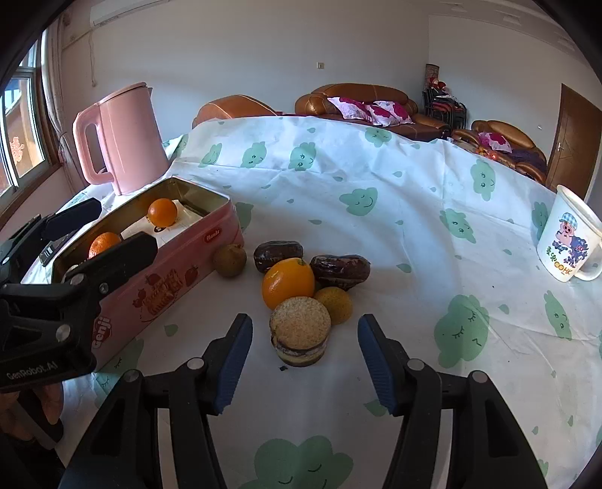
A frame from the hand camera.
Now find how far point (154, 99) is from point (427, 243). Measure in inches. 99.9 in
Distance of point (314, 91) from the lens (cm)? 226.2 cm
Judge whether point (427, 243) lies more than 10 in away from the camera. no
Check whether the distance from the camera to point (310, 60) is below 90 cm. no
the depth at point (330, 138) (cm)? 33.3 cm
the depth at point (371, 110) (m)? 2.164 m
